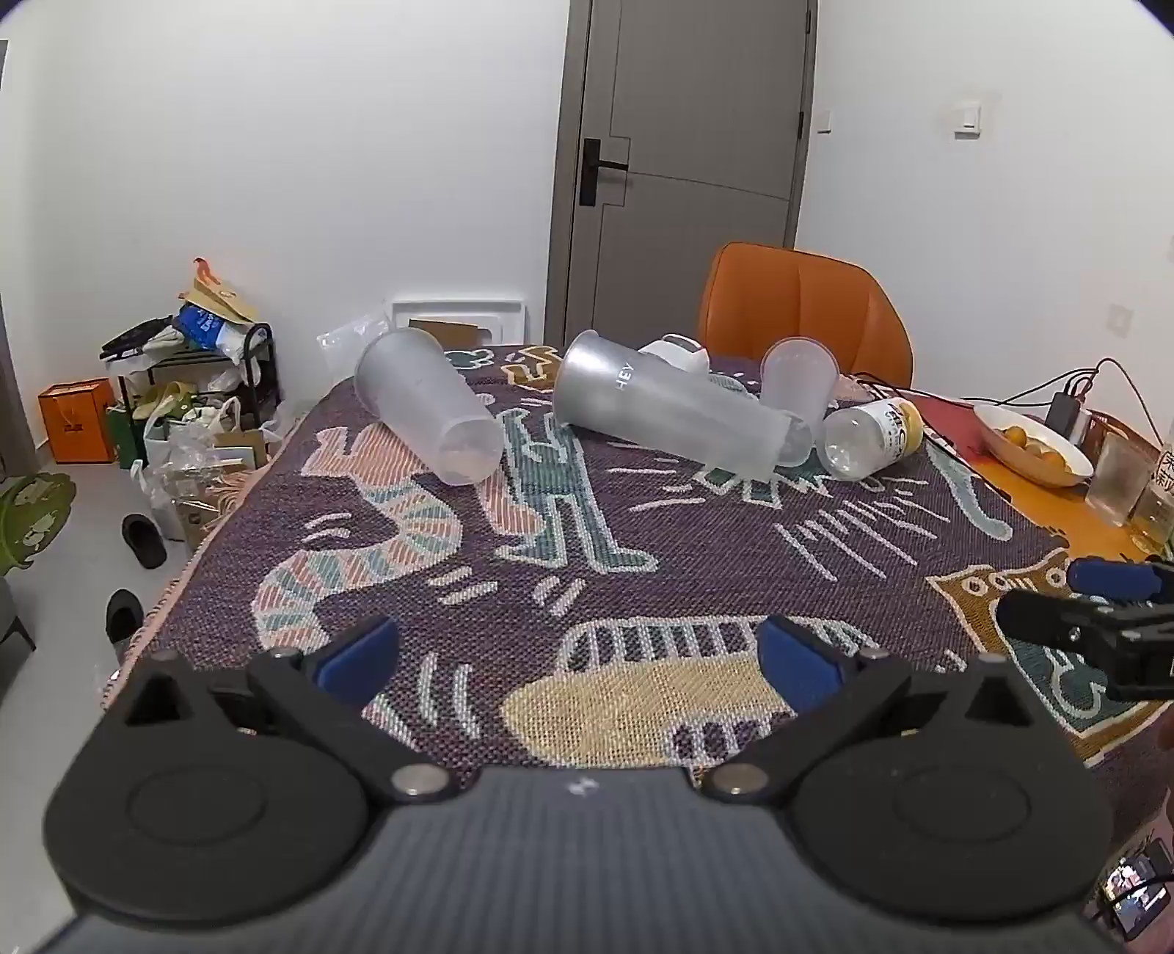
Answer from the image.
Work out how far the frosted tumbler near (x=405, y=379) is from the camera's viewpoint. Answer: 38.0 cm
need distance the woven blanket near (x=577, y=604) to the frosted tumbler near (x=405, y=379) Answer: 21.2 cm
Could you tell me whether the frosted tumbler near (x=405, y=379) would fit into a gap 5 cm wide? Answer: no
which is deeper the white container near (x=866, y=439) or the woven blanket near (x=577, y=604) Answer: the white container
